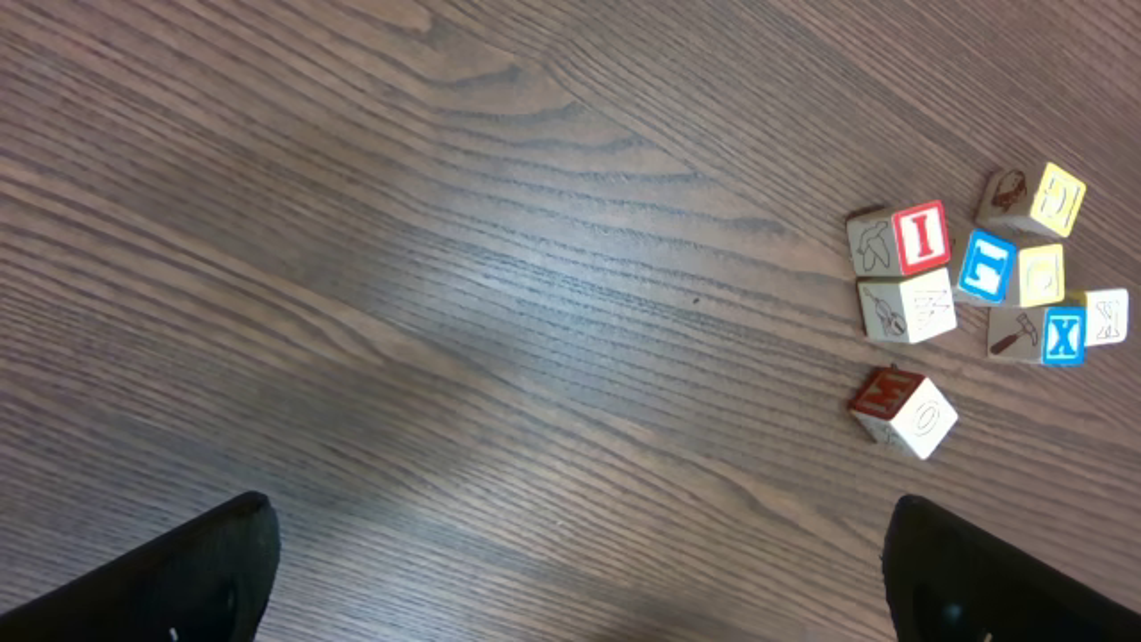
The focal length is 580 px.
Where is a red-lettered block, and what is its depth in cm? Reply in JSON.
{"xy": [901, 409], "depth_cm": 27.4}
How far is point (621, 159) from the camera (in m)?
0.26
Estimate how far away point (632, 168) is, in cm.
26.2
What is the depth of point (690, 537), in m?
0.28
